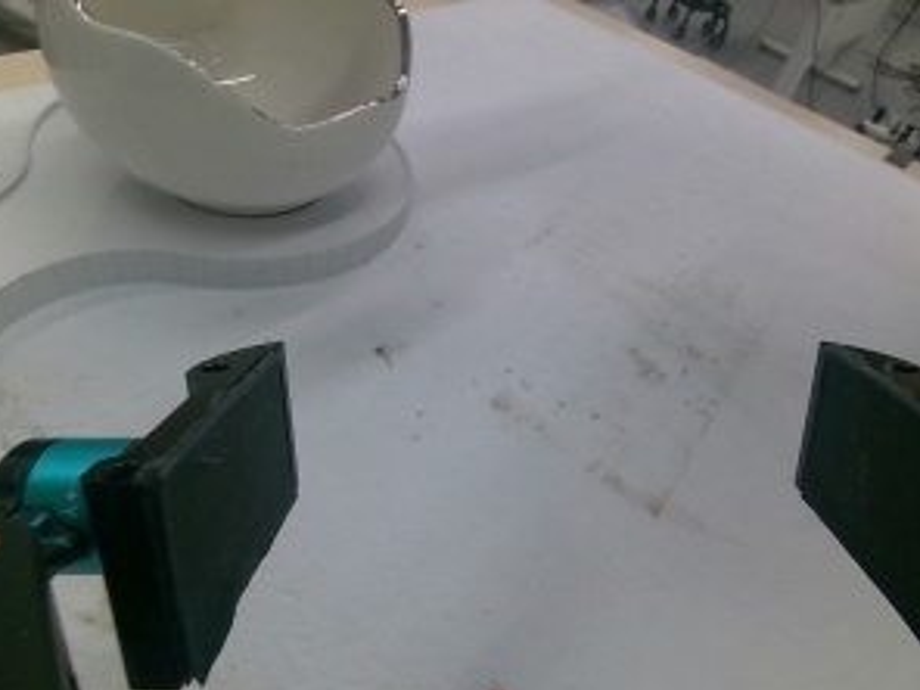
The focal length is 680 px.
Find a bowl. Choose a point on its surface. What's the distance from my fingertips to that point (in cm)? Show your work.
Where the fingertips would meet: at (545, 417), depth ≈ 11.4 cm
Bowl: at (225, 104), depth ≈ 22.5 cm
Ahead = object depth - fingertip depth = 22.5 - 11.4 = 11.1 cm
Right of the fingertips ≈ -9.8 cm
Down from the fingertips ≈ -9.8 cm
Total distance = √(ahead² + right² + down²) = √(11.1² + (-9.8)² + (-9.8)²) = 17.8 cm
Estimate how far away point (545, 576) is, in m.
0.216
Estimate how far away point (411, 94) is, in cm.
43.9
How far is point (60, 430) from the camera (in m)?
0.212
